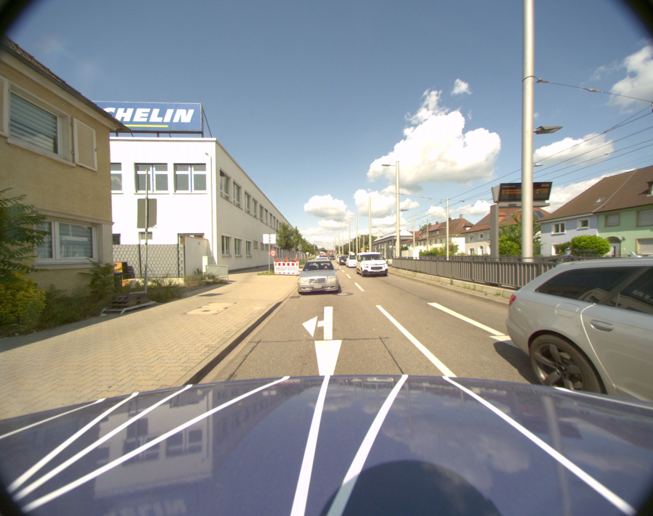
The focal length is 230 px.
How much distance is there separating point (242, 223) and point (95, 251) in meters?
15.6

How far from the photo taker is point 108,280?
775 cm

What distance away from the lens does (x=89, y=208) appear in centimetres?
718

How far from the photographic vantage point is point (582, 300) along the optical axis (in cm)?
266

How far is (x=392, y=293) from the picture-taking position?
995 cm

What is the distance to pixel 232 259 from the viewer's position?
19.9m

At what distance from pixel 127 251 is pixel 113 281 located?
25.6ft

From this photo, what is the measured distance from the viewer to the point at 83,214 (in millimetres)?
6970

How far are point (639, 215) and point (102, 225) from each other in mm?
42325

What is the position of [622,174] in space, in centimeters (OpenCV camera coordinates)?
(3610, -1008, 2788)

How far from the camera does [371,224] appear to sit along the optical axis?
3031 centimetres

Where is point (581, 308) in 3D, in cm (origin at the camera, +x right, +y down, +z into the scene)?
(291, 58, 259)

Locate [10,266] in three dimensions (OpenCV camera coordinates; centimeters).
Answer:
(-713, 20, 523)

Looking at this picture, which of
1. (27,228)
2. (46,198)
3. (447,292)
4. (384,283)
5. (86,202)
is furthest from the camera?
(384,283)

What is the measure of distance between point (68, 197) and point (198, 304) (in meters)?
4.61

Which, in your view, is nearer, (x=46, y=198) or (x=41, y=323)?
(x=41, y=323)

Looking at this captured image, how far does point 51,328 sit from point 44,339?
17.9 inches

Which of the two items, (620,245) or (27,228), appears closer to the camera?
(27,228)

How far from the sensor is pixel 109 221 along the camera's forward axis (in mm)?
7818

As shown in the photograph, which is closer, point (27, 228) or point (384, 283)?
point (27, 228)

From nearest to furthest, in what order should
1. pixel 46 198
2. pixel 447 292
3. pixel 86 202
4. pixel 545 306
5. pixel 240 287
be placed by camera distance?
1. pixel 545 306
2. pixel 46 198
3. pixel 86 202
4. pixel 447 292
5. pixel 240 287

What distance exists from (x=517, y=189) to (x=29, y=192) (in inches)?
531

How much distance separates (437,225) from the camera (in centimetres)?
7081
